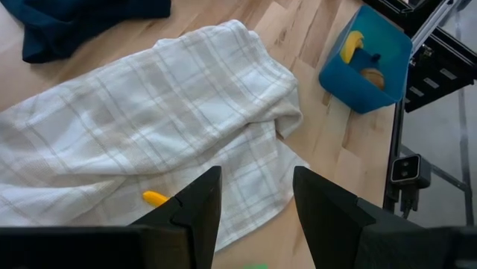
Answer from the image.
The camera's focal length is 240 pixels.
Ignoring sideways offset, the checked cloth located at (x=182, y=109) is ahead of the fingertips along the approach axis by 20 centimetres.
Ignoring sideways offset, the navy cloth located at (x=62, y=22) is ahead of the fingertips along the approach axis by 21 centimetres.
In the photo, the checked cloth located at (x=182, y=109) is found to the left of the gripper.
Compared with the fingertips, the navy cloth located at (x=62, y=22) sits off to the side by 22 centimetres left.
